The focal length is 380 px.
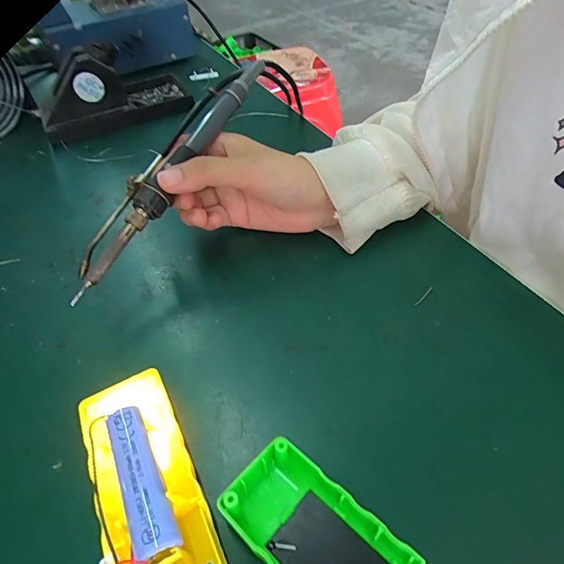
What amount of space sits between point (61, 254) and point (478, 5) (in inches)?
12.32

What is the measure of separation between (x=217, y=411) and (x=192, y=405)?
0.048 ft

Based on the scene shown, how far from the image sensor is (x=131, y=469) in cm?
16.4

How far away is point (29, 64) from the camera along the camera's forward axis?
19.17 inches

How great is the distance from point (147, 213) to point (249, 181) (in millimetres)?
68

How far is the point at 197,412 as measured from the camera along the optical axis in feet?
0.696

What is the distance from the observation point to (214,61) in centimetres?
67.4

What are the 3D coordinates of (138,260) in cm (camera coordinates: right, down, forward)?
(-10.8, -1.6, 28.8)

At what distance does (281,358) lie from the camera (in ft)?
0.760

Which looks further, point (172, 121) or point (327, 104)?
point (327, 104)

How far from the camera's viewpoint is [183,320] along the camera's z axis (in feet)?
0.829

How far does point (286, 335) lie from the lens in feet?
0.800

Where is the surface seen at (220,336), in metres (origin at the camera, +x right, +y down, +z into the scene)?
(-0.039, 0.035, 0.244)

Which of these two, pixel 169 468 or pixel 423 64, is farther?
pixel 423 64

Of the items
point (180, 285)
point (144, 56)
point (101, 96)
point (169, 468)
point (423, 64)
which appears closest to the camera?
point (169, 468)

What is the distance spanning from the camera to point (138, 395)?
0.207 meters

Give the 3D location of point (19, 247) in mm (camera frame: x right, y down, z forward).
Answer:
(-204, -27, 300)

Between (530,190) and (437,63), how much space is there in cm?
9.6

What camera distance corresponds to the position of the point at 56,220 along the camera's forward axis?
31.7 cm

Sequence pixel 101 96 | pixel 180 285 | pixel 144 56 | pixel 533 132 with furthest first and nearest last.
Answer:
pixel 144 56
pixel 101 96
pixel 180 285
pixel 533 132

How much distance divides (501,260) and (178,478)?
246 millimetres

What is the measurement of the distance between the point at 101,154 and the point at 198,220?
20.5cm

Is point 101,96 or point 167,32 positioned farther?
point 167,32
